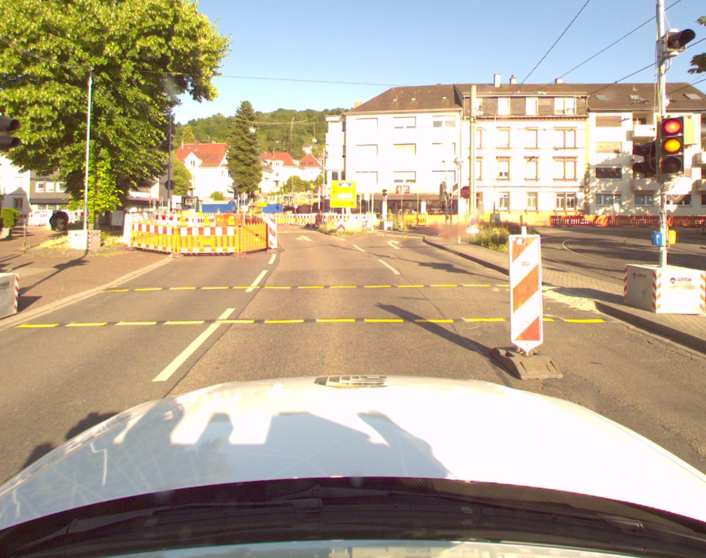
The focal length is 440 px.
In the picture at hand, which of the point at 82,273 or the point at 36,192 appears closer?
the point at 82,273

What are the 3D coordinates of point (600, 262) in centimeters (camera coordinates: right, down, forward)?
(786, -57, 1442)

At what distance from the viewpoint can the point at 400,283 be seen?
9.39m

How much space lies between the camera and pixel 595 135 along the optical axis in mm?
45545

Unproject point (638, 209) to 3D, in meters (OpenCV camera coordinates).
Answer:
(29.81, -7.21, 46.45)

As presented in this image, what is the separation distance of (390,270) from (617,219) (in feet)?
123

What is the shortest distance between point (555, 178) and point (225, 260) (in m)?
42.3

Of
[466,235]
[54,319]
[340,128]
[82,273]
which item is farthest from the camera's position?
[340,128]

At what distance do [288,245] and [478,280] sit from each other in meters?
11.5

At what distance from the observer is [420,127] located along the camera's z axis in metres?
46.6

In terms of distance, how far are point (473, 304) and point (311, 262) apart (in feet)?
21.9

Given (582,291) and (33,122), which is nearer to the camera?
(582,291)

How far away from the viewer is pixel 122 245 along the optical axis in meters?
16.5

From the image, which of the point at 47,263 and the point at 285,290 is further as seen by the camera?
the point at 47,263

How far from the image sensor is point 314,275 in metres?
10.6

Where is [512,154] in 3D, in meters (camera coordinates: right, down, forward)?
(16.85, -12.98, 46.00)

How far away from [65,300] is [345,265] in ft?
21.4

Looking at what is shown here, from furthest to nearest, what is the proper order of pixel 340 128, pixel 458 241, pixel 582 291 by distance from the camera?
pixel 340 128 → pixel 458 241 → pixel 582 291

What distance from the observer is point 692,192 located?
46.0 meters

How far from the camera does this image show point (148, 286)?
947 cm

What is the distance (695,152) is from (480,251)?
4478 centimetres

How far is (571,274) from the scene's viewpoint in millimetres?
10354

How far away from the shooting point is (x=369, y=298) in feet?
26.2
